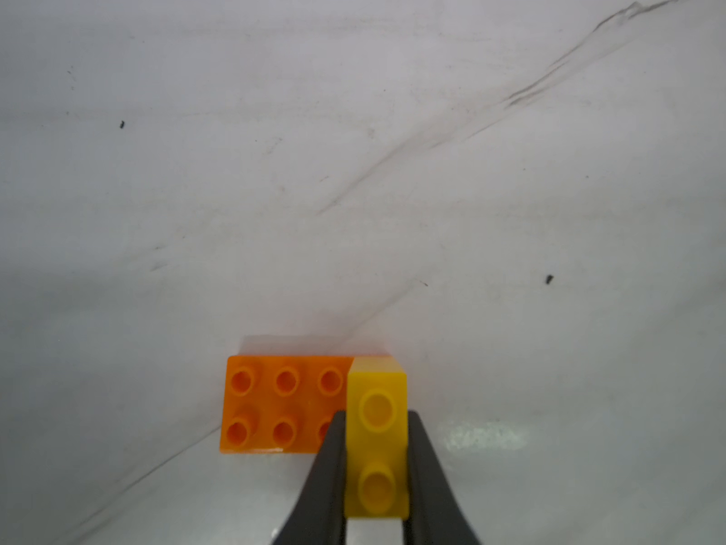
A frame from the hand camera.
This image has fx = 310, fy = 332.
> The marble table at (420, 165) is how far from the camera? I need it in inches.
5.5
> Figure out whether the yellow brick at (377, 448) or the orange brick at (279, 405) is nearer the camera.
yellow brick
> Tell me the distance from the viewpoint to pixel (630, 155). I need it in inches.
5.5
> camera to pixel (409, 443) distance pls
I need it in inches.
3.3
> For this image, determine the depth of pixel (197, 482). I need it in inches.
4.8
